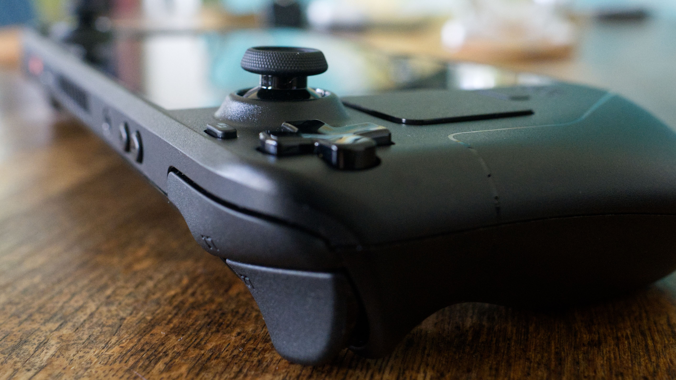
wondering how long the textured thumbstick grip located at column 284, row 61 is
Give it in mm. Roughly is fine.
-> 16 mm
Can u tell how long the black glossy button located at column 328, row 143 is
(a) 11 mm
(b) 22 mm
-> b
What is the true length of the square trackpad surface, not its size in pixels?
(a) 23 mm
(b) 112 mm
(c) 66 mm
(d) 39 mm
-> d
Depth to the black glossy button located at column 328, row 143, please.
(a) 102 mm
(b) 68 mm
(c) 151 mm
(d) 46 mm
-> c
